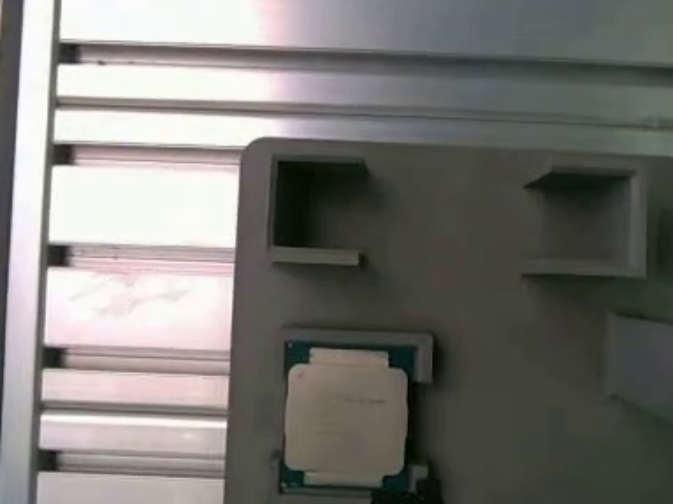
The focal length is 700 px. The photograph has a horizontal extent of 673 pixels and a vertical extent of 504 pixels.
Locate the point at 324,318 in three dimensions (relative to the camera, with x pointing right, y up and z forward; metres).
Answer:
(-0.004, -0.025, 0.264)

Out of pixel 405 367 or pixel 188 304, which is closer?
pixel 405 367

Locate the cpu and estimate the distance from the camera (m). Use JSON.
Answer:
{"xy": [345, 415], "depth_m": 0.249}

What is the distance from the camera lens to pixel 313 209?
266 millimetres

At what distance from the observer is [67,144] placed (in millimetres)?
280

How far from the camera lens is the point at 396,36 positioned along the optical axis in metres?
0.273

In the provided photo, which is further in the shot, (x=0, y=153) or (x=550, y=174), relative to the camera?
(x=0, y=153)

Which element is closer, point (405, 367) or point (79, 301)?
point (405, 367)

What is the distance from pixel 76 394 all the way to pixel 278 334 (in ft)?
0.285

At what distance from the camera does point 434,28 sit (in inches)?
10.72

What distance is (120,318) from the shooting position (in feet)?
0.904

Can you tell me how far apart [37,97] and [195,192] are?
0.073m

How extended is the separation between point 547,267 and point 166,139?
6.03 inches

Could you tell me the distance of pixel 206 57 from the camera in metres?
0.277

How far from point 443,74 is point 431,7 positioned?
0.027 m

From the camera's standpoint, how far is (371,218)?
26.5cm

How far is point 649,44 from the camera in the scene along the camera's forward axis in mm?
268

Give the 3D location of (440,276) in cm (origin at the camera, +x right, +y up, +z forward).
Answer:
(3.9, -0.9, 26.3)
